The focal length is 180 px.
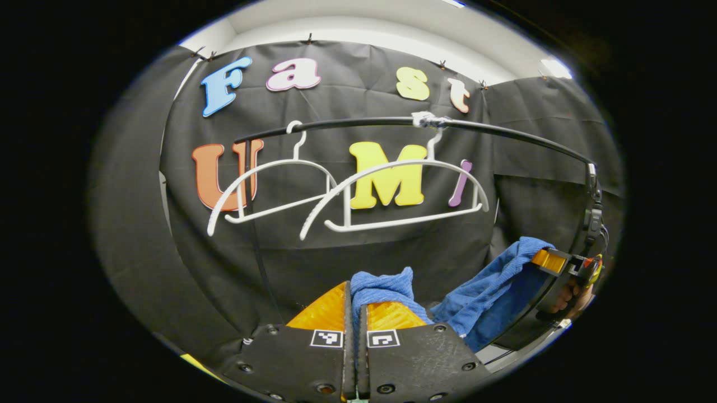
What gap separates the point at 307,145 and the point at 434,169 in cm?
56.0

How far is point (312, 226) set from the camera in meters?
0.662

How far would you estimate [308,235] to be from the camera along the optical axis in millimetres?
664

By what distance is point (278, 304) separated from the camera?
0.693 m

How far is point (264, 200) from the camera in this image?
1.893 feet

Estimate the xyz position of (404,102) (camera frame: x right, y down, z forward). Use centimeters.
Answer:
(21.1, -52.3, 65.1)

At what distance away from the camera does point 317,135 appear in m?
0.586

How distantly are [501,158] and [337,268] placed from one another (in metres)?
1.096

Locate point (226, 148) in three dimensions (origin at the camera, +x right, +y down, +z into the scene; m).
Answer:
(-0.478, -0.240, 0.494)

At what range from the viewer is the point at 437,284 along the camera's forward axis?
34.20 inches

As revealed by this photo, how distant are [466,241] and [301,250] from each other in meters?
0.847

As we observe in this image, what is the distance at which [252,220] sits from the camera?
0.403 m

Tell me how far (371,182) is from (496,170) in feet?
2.403

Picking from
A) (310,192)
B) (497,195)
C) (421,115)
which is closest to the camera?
(421,115)

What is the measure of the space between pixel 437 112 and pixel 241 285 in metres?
1.307

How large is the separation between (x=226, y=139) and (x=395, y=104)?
27.63 inches

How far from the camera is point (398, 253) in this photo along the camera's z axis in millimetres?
793

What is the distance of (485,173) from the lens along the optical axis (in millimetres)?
775

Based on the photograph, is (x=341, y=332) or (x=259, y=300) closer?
(x=341, y=332)

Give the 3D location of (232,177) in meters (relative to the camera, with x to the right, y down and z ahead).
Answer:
(-0.452, -0.115, 0.526)

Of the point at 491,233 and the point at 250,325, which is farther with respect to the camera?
the point at 491,233

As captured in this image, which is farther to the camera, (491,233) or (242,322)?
(491,233)

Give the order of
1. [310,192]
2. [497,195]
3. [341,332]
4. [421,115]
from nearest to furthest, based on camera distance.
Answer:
[341,332] → [421,115] → [310,192] → [497,195]
